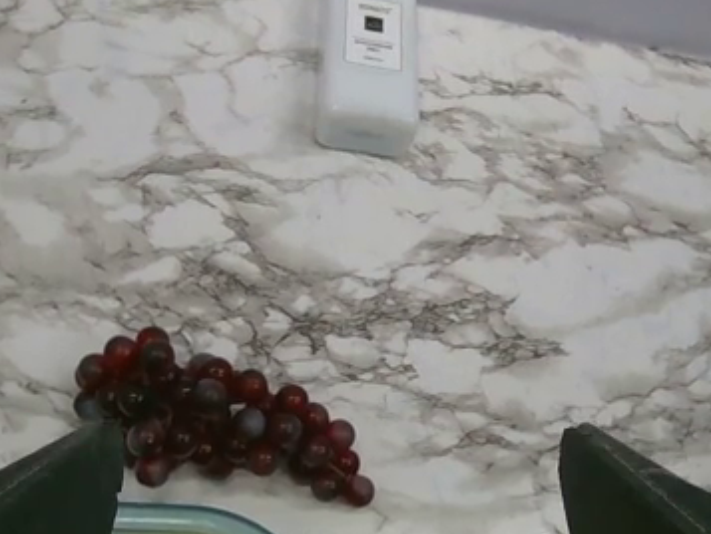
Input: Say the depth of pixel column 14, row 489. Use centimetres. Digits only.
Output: 10.6
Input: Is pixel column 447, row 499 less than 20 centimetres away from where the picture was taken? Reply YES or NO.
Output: NO
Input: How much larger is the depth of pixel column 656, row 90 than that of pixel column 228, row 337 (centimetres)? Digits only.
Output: 21.3
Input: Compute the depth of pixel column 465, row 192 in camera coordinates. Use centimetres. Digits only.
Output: 63.3
